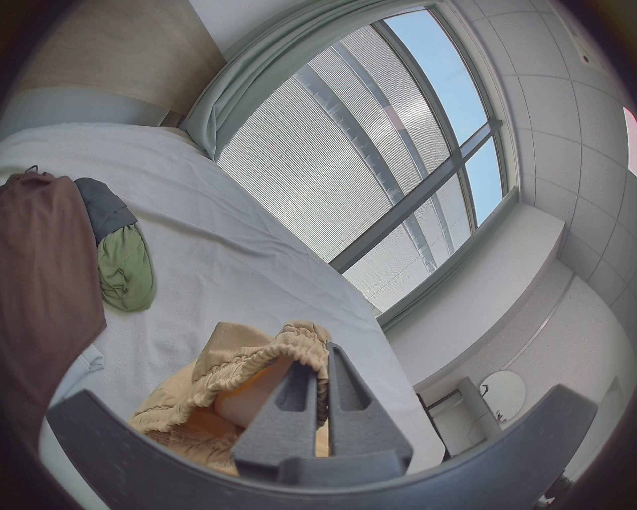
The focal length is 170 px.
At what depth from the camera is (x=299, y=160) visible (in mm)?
1066

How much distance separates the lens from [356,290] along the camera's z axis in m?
1.54

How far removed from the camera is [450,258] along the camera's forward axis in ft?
5.54

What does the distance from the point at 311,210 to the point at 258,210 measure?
0.45m

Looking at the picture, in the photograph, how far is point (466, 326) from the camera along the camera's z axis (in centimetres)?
135.6

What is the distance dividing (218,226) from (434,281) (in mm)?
2096

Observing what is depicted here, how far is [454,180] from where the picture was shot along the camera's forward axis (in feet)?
4.45

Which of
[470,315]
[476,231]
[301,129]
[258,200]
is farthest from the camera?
[476,231]

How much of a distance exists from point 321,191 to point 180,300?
115.1cm

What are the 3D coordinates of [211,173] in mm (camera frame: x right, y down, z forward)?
(-531, -408, 723)

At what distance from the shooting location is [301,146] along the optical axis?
101.6 centimetres

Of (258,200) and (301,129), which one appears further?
(258,200)

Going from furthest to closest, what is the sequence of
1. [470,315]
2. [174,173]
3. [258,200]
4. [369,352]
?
[470,315]
[258,200]
[369,352]
[174,173]

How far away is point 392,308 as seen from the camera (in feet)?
6.10

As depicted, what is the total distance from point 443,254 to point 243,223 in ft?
7.02

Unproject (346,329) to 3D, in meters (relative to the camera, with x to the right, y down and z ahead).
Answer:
(0.132, 0.337, 0.745)

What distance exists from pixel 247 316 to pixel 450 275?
220.0 cm

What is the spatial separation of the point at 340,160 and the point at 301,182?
0.33 meters

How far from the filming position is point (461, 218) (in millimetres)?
1623

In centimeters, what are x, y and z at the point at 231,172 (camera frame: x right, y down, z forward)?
(-56.5, -54.4, 98.1)

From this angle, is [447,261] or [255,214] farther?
[447,261]

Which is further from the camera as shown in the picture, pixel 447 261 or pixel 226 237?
pixel 447 261

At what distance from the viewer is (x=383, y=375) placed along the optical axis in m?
0.67
